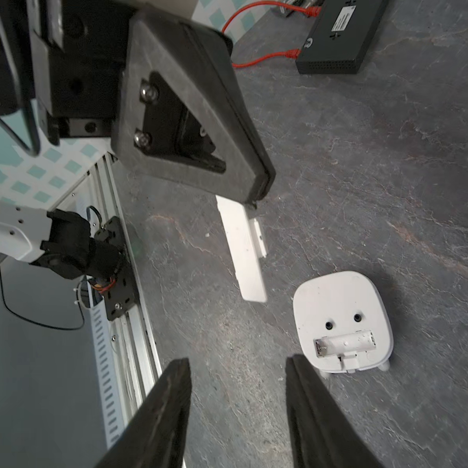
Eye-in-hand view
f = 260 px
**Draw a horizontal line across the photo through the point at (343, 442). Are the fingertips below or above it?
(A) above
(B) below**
A

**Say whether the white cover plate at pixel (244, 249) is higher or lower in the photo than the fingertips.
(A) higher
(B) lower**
A

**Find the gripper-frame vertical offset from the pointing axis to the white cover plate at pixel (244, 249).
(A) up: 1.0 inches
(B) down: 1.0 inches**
A

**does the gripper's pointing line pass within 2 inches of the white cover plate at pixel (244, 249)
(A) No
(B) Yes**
B

